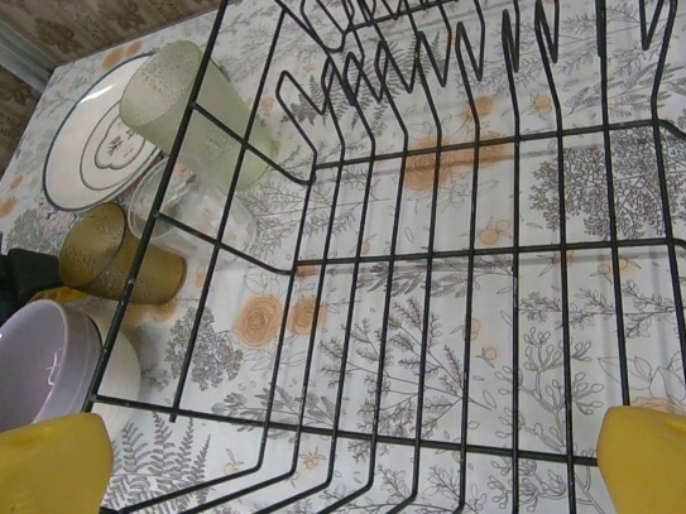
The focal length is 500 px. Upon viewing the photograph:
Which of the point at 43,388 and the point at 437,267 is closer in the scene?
the point at 437,267

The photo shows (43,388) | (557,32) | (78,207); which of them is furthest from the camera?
(78,207)

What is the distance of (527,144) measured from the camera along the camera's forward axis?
332mm

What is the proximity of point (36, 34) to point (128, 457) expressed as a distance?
69.1 cm

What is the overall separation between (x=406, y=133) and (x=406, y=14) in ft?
0.448

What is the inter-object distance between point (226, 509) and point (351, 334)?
141 millimetres

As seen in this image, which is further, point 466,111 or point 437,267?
point 466,111

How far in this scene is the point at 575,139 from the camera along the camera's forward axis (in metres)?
0.319

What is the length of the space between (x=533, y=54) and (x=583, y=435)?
26.5 centimetres

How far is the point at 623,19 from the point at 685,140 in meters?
0.111

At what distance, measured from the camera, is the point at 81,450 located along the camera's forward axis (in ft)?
0.282

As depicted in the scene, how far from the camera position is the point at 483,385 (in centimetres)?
28.5

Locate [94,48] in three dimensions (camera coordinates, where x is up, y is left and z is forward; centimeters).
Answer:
(32.5, 38.8, 76.0)

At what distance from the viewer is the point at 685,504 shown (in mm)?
72

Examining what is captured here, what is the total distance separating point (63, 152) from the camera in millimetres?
562

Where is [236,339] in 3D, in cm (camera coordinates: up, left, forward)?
(-6.3, 8.1, 38.0)

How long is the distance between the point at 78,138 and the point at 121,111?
0.799 feet

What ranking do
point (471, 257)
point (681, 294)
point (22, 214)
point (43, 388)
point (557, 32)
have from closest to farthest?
point (681, 294) → point (471, 257) → point (557, 32) → point (43, 388) → point (22, 214)

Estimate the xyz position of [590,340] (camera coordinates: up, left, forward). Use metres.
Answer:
(-0.046, -0.136, 0.268)

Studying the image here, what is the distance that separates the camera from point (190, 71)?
0.348m

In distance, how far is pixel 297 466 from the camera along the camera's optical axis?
317mm

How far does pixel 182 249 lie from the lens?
41.3 centimetres

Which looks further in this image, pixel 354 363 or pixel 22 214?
pixel 22 214
